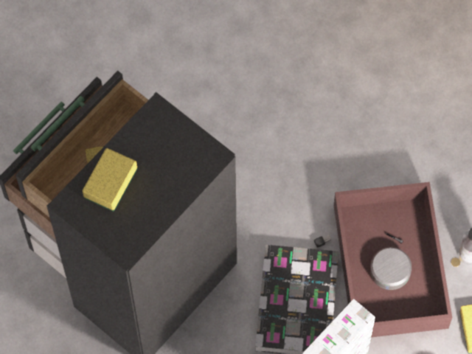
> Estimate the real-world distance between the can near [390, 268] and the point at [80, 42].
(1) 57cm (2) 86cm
2
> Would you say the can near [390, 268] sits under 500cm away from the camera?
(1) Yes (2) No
1
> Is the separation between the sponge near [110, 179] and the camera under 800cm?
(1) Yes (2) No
1
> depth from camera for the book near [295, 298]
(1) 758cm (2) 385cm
2
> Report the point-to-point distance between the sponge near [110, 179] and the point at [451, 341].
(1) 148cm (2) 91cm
2
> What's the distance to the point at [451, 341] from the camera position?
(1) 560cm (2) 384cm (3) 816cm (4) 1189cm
2
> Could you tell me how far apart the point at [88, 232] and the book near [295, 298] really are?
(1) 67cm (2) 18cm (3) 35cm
1
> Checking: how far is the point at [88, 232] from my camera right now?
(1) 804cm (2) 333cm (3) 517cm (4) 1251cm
2
